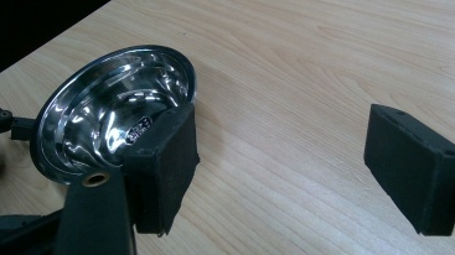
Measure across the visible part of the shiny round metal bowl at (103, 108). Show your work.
True size ~ 13.4 cm
Edges: (39, 170), (175, 51)
Size in pixels = sqrt((175 - 39)**2 + (170 - 51)**2) = 181 px
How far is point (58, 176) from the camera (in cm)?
18.1
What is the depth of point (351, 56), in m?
0.267
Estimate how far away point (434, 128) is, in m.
0.207
